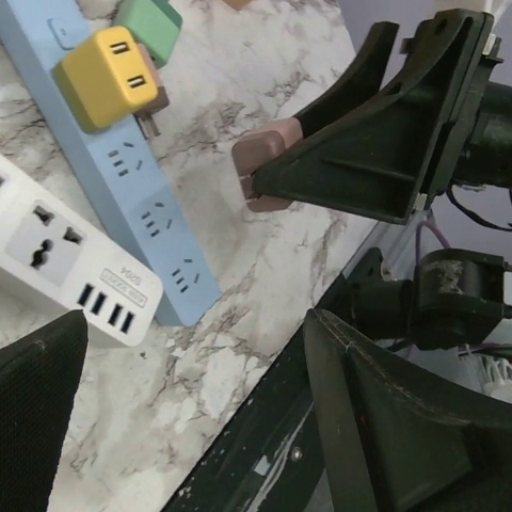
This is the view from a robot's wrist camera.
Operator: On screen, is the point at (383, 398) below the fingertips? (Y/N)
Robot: Y
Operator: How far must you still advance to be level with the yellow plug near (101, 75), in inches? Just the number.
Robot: 5.6
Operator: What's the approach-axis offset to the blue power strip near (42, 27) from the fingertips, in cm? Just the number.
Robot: 18.2
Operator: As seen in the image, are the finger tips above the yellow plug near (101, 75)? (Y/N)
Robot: N
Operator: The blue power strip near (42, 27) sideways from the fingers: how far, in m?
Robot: left 0.088
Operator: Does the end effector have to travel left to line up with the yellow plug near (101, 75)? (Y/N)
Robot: Y
